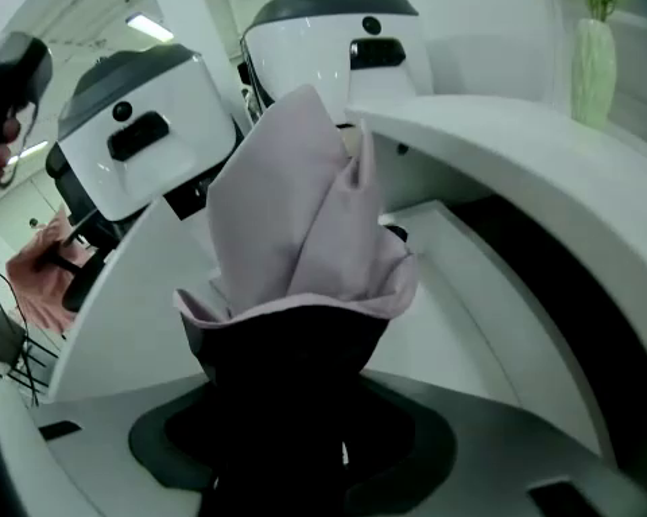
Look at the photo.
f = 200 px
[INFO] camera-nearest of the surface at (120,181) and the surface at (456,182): the surface at (456,182)
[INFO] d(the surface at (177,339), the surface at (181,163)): 22 in
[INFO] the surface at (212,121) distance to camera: 19 in
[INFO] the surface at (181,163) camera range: 19 in
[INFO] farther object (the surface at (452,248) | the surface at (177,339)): the surface at (452,248)
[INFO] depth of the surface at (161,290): 6 in
